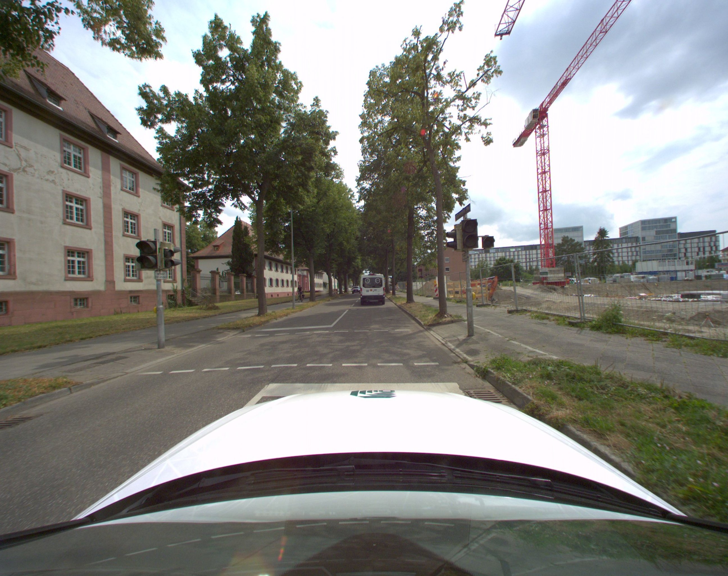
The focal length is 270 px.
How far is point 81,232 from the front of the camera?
56.2 ft

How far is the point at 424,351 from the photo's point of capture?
6229 millimetres

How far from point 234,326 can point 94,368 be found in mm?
5425

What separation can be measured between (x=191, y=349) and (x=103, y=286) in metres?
16.8

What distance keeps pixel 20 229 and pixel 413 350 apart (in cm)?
2115

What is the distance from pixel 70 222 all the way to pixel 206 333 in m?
15.0

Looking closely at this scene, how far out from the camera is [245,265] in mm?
40209

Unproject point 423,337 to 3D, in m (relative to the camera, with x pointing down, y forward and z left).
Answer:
(1.49, 7.97, -1.59)

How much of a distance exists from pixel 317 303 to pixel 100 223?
1624 centimetres

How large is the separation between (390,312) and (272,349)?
32.1 ft

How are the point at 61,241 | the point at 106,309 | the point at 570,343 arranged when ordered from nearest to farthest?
the point at 570,343 < the point at 61,241 < the point at 106,309

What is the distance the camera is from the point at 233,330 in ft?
35.4

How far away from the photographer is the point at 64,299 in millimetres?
15985

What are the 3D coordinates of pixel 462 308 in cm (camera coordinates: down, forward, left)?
(113, 1406, -484)

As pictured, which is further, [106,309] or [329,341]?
[106,309]

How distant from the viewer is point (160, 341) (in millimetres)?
7509

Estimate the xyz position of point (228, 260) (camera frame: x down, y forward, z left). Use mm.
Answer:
(-4226, 44117, 22775)

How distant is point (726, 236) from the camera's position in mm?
4445

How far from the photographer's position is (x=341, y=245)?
42.7m

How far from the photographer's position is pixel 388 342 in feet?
24.4

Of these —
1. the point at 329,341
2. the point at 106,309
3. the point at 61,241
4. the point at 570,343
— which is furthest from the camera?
the point at 106,309

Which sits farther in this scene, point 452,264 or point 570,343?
point 452,264

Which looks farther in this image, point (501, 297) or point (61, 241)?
point (501, 297)
